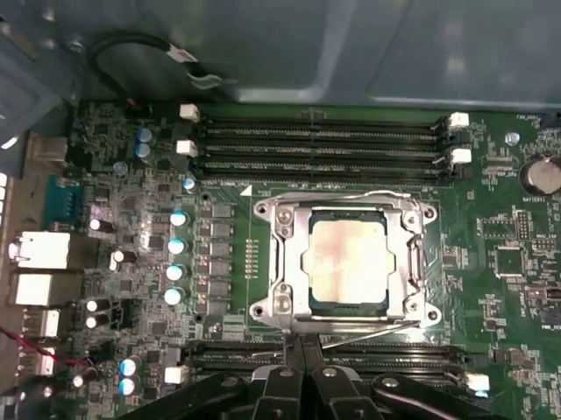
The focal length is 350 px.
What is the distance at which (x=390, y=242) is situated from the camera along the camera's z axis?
18.6cm

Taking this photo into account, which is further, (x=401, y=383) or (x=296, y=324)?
(x=296, y=324)

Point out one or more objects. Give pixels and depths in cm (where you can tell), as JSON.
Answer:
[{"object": "thin wire lever", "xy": [372, 335]}, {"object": "silver bracket", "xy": [280, 262], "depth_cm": 18.6}]

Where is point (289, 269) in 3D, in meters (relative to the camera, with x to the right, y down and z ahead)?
(0.006, 0.029, 0.184)

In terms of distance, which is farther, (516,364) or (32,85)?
(516,364)

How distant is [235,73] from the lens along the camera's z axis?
0.183m

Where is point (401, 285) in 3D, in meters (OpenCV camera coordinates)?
(0.065, 0.038, 0.183)

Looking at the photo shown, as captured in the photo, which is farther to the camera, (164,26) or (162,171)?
(162,171)

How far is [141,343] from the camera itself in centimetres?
18.3

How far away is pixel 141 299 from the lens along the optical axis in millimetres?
187

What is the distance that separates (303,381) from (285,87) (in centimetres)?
15.2

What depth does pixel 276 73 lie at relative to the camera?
0.183 metres

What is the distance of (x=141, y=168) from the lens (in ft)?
0.650

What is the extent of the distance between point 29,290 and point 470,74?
238 mm

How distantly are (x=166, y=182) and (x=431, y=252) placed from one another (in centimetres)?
15.3

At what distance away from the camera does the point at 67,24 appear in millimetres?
141

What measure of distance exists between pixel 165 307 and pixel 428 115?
185mm

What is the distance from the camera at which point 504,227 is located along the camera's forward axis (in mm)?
196
